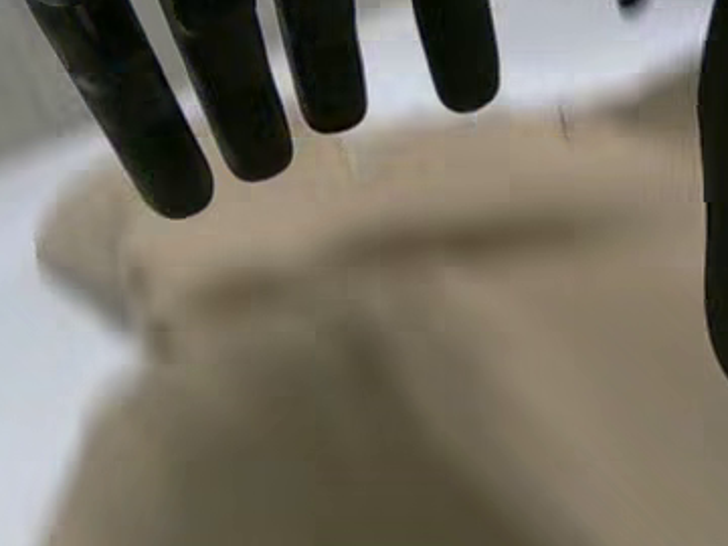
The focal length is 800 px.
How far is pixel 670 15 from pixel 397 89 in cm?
21.2

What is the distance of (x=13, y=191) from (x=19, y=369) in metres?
0.309

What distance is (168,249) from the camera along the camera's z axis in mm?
444

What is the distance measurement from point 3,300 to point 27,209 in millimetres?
152

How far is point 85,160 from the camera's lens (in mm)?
668

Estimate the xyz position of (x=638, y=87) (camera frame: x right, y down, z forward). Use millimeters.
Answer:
(166, -112, 471)

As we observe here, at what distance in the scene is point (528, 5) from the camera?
0.724 m

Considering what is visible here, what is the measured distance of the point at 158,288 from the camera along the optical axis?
0.411 m

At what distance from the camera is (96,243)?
1.588 feet

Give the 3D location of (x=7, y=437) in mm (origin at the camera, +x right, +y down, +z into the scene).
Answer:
(-144, 67, 335)

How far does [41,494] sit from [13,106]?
518 millimetres

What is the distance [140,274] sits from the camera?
0.428 metres

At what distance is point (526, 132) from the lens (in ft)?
1.510

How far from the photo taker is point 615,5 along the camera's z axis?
0.646m

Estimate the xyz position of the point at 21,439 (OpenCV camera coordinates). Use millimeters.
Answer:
(-137, 67, 331)

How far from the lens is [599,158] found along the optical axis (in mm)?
409

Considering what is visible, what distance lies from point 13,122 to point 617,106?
0.530 m
